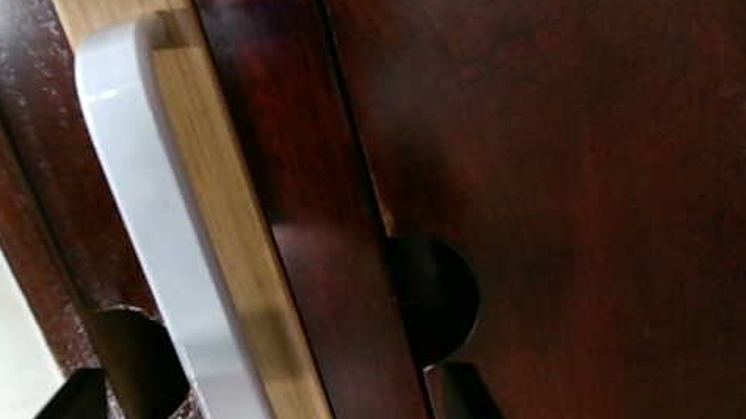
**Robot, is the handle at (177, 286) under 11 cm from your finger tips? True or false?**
True.

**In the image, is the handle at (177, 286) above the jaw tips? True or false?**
True.

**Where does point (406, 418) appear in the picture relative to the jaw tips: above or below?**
Below.

